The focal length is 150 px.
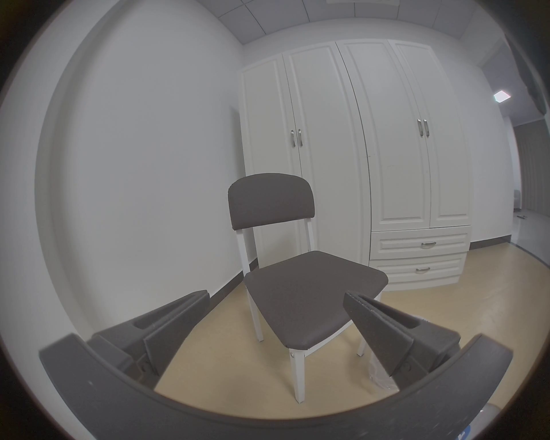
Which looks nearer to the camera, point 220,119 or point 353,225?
point 353,225

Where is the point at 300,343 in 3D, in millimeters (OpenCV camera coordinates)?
(51, 236, 234)

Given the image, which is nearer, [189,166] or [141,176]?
[141,176]

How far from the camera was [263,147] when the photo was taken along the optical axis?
0.930 metres

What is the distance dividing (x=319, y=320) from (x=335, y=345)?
506 mm

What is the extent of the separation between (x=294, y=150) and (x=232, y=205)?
1.910 feet

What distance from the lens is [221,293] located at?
1.004 meters

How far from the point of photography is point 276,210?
1.931ft

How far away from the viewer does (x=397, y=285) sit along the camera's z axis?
78.7 centimetres

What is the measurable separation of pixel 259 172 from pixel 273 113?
1.361ft

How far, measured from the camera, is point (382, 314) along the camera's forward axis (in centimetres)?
5.2

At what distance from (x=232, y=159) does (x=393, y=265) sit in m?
1.470

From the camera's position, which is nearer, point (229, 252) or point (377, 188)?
point (377, 188)

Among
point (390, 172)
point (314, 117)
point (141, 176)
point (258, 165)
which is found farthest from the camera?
point (258, 165)

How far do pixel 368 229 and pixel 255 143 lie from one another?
918 millimetres

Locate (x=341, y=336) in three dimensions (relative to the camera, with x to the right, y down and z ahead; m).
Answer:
(0.342, 0.584, 0.588)

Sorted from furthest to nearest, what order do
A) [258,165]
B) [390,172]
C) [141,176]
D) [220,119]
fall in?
[220,119] > [258,165] > [390,172] > [141,176]

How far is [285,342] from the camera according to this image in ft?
0.804

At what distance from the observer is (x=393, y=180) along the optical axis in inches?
27.16

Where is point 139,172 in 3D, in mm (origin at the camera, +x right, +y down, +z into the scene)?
(-640, -232, 538)

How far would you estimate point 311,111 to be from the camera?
0.770 m

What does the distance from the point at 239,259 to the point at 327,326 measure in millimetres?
1085

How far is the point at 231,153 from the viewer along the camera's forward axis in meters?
1.207
